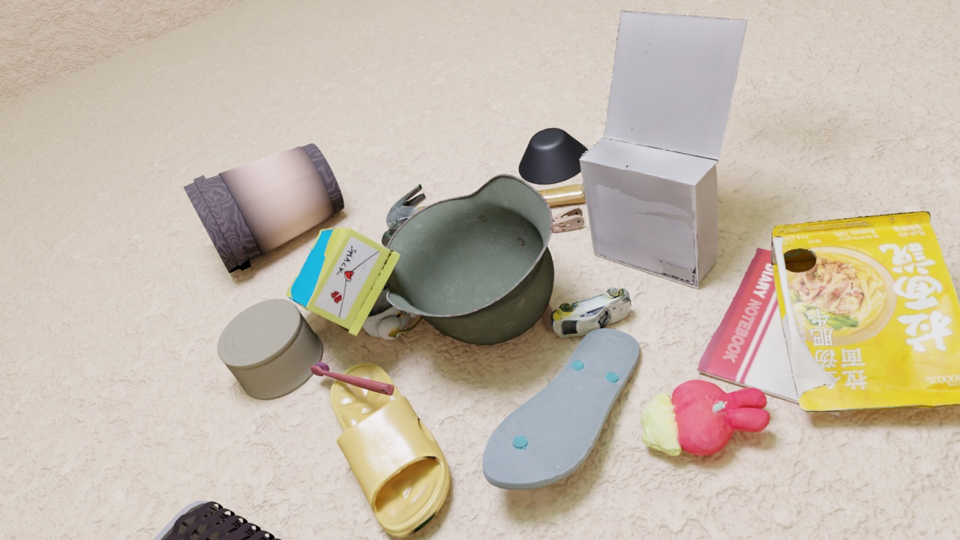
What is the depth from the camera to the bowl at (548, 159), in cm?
116.1
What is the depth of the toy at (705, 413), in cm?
72.6
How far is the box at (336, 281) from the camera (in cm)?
94.3
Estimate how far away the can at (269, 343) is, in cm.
97.8
